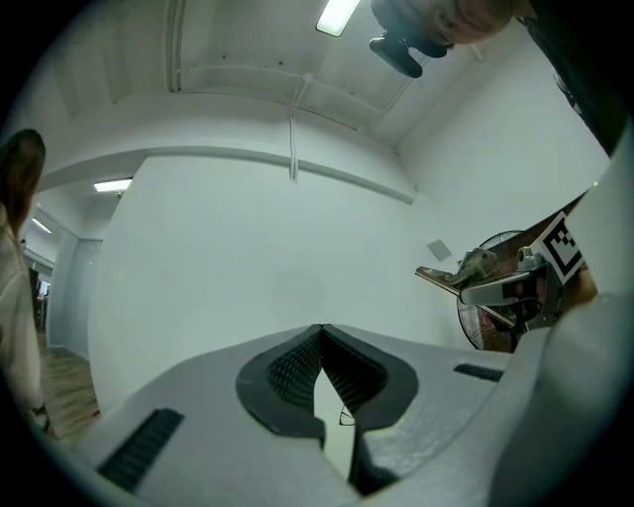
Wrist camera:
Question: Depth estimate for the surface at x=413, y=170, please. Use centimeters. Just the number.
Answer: 146.8

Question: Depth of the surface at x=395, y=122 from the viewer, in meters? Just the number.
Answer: 1.387

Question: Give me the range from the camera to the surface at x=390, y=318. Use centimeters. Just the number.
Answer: 75.7

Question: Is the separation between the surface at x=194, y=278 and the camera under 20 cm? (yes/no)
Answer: no

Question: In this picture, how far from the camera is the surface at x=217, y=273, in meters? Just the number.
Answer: 0.536

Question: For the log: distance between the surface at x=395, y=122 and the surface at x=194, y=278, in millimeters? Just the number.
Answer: 2446

